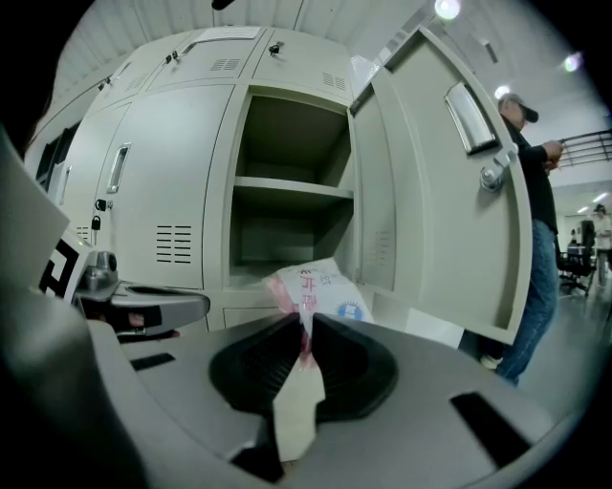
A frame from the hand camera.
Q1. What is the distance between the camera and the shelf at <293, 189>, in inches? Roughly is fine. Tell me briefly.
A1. From the lens, the shelf at <293, 189> is about 12 inches away.

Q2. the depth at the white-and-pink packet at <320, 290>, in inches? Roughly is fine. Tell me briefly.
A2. Seen from the camera, the white-and-pink packet at <320, 290> lies at a depth of 5 inches.

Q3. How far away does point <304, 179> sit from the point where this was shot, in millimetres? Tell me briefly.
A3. Measured from the camera, point <304, 179> is 665 millimetres away.

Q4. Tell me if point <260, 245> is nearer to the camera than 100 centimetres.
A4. yes

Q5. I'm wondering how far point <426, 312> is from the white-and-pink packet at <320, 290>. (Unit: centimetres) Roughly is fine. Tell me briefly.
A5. The straight-line distance between the white-and-pink packet at <320, 290> and point <426, 312> is 13 centimetres.

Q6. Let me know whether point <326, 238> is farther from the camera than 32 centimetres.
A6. yes

